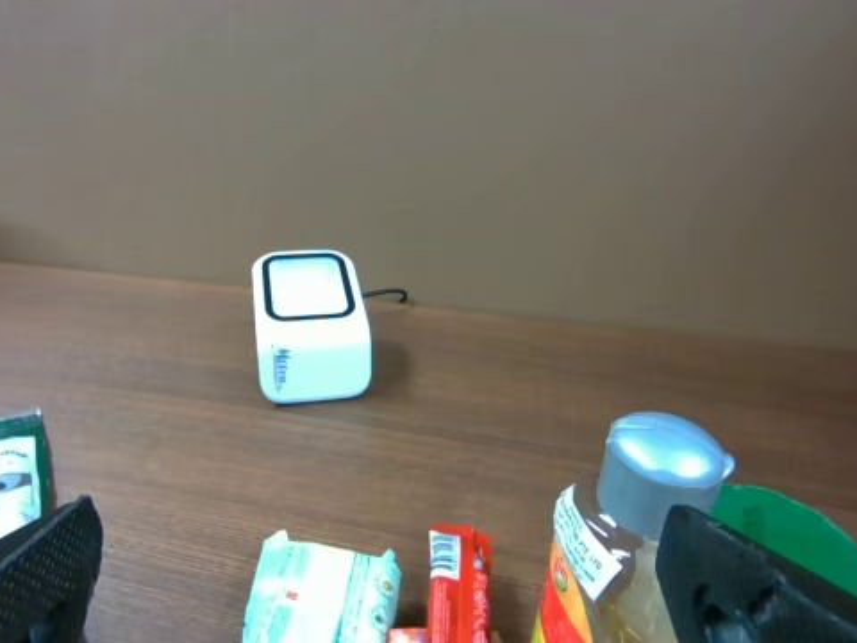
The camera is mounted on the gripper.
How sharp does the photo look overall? Slightly soft, with little fine detail
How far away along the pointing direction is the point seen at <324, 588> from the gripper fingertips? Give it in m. 0.120m
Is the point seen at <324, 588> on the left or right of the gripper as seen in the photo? left
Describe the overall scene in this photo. A brown wood-grain tabletop stands against a plain wall, with a boxy white device with a black-framed window and a cable near the back. Several packets and a clear jar with a silvery lid are near the front. Dark gripper fingers show at the lower left and right edges.
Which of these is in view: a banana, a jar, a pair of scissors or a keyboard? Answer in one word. Jar
